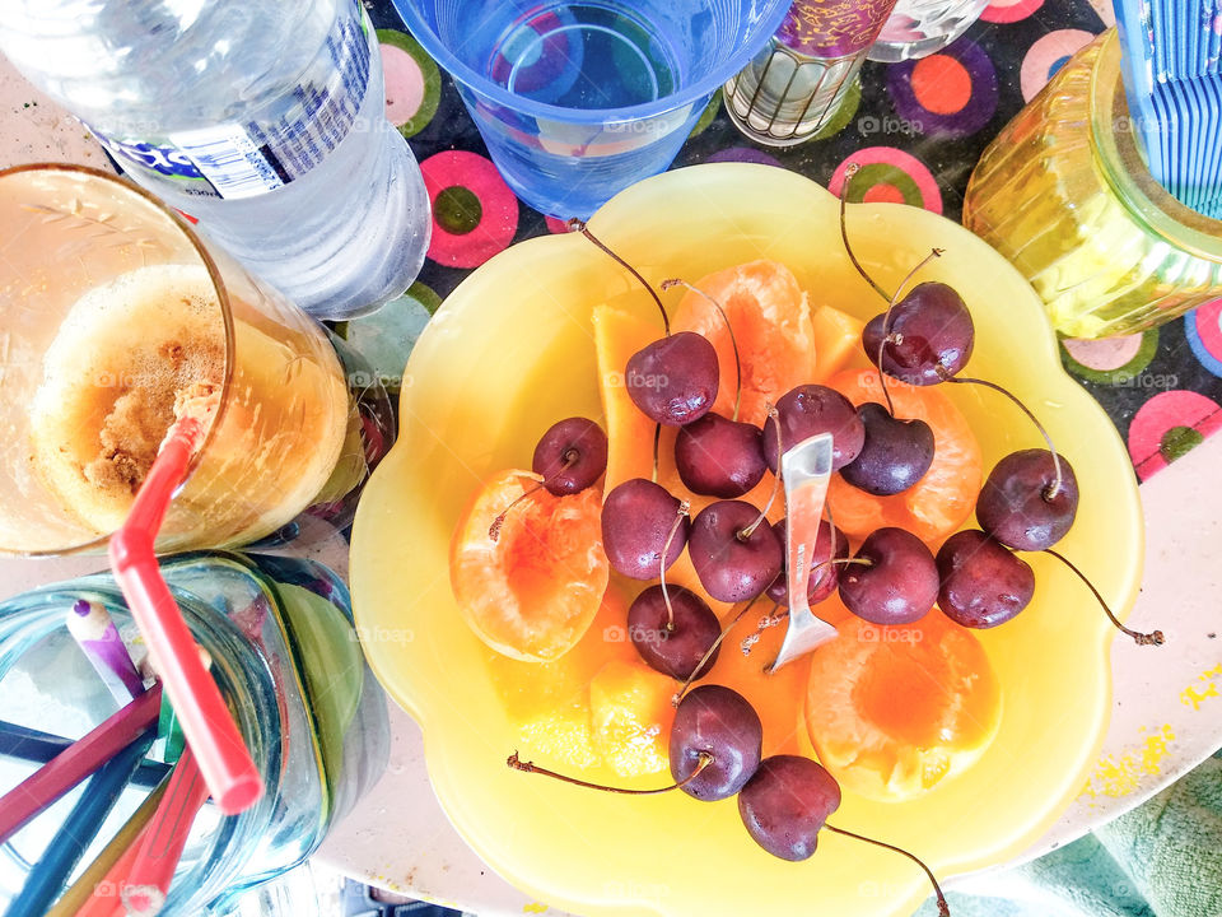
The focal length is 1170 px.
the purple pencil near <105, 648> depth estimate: 25.7 centimeters
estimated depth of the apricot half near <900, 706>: 31.1 centimeters
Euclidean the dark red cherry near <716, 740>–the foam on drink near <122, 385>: 17.1 centimeters
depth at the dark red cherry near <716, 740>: 29.1 centimeters
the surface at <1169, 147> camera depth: 28.6 centimeters
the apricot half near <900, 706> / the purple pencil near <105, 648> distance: 19.8 centimeters
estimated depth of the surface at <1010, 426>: 33.8 centimeters
